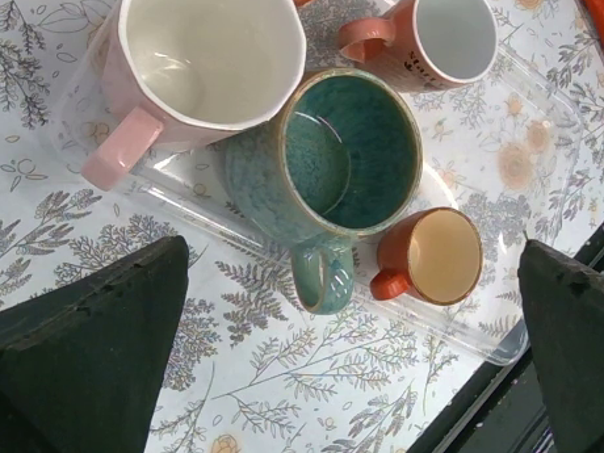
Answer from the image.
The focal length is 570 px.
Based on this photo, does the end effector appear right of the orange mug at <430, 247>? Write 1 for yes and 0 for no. 0
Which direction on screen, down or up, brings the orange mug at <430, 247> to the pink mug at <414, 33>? up
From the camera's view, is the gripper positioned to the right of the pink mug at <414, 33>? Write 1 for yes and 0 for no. 0
